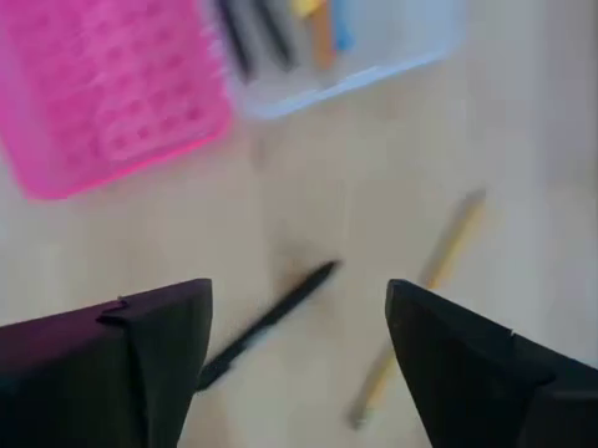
Query: Suppose the black pen @ (273, 316) gets towed away from the tan pencil @ (454, 245). Which side of the black pen @ (273, 316) is at the back, left or right?
Result: right
Query: With x set to the tan pencil @ (454, 245)'s center column, would img[:, :x] contain the black pen @ (273, 316)'s center?
Result: yes
